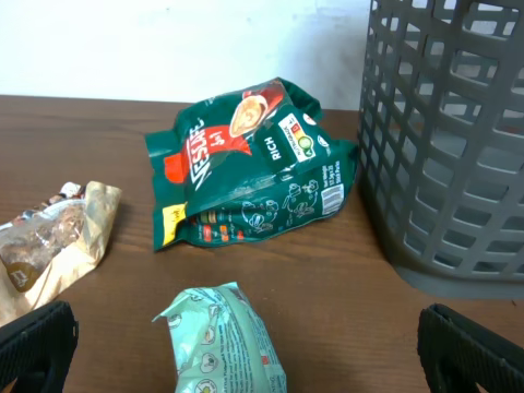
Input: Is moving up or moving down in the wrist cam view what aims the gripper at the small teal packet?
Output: Down, in the image.
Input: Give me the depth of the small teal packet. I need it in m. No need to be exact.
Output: 0.20 m or so.
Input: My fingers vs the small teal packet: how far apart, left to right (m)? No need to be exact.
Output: From here, 0.01 m to the left.
